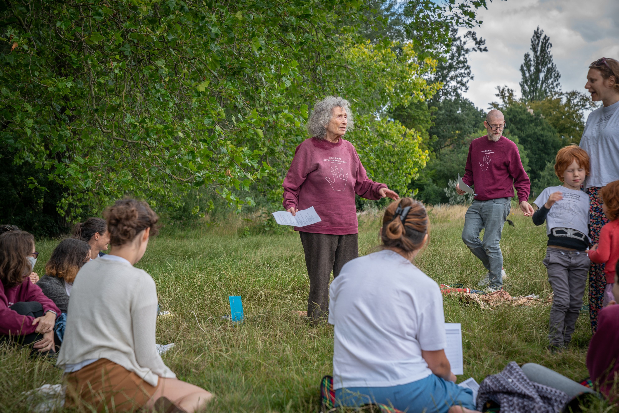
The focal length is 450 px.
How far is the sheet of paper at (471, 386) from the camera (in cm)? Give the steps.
Edges: (458, 384), (475, 405)
Real span ≈ 15.5 cm
Apparent span = sqrt((475 - 458)^2 + (405 - 384)^2) = 27 px
Depth = focal length * real span / apparent span = 450 * 15.5 / 27 = 258.3 cm
